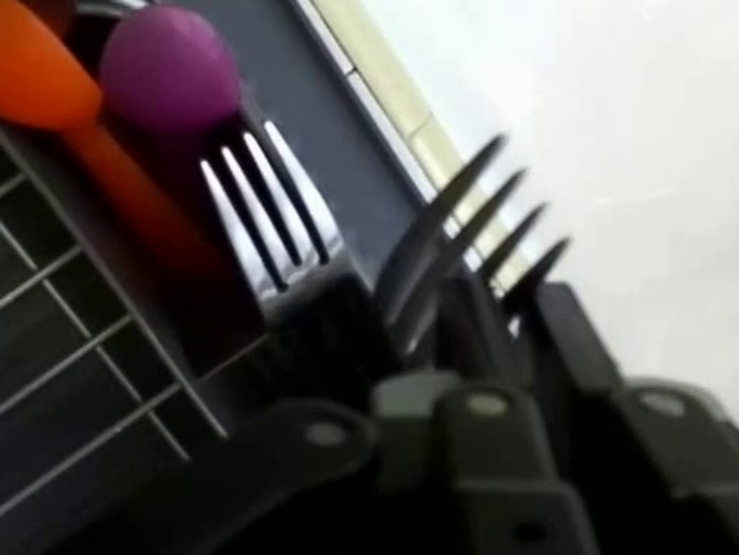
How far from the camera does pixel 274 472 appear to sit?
0.113 m

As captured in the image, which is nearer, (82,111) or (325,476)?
(325,476)

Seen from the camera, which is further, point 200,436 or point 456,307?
point 200,436

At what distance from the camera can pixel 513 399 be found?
132 millimetres

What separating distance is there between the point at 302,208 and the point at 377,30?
0.640 feet

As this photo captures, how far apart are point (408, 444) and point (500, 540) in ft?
0.107

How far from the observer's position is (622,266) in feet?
2.244

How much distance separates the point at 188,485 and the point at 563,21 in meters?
0.565

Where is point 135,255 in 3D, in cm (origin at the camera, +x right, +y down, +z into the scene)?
(-6.7, -0.6, 32.4)

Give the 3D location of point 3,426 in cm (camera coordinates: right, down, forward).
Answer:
(-12.9, 5.2, 39.7)

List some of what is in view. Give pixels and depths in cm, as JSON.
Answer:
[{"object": "purple spoon", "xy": [169, 71], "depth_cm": 25.5}]

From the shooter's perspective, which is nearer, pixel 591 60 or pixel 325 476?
pixel 325 476

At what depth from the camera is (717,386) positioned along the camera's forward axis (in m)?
0.716

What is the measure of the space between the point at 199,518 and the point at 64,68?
0.163 m

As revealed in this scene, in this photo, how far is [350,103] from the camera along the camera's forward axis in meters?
0.394

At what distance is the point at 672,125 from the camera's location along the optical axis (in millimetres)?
670

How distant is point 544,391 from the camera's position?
0.154 m

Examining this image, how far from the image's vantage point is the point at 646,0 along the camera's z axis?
25.47 inches
